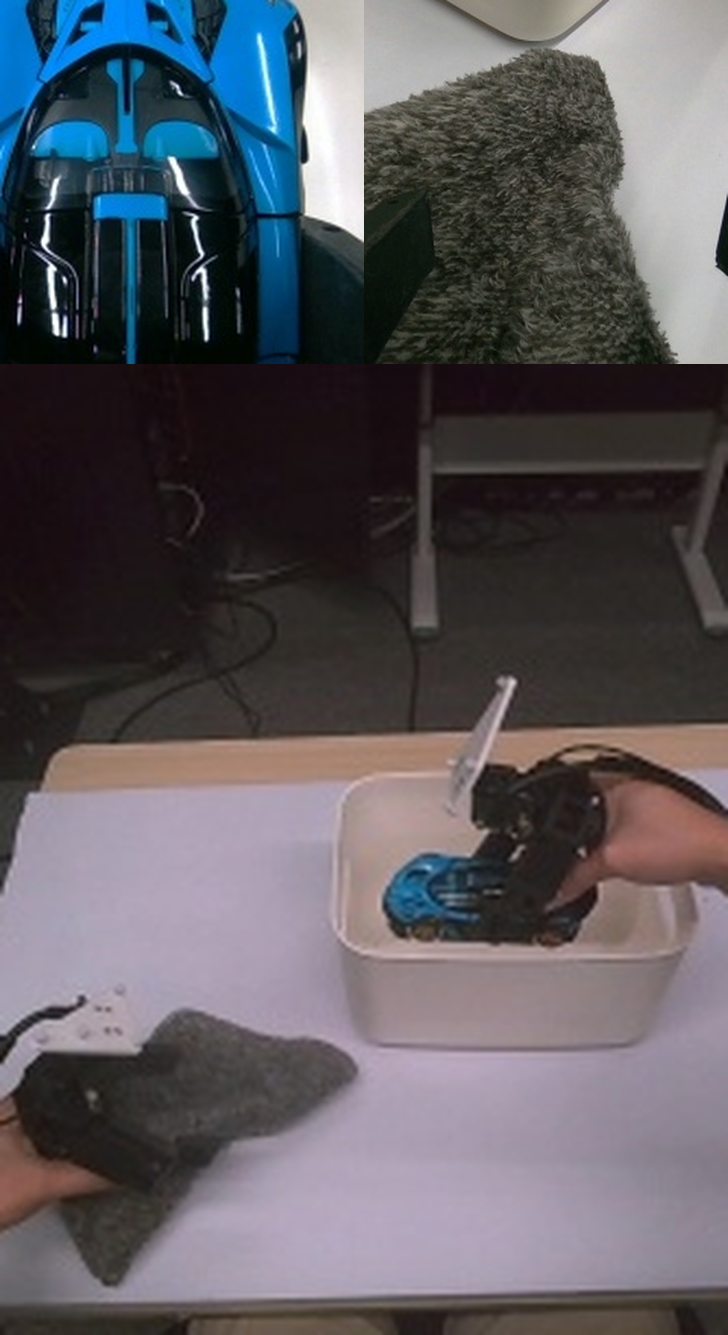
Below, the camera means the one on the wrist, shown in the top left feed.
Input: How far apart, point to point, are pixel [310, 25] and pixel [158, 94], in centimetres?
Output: about 19 cm
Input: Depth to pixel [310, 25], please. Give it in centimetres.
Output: about 25 cm
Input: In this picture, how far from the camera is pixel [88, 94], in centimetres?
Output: about 8 cm
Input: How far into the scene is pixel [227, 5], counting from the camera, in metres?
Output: about 0.09 m
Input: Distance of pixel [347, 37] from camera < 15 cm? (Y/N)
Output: N
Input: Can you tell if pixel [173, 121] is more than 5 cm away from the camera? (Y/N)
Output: Y
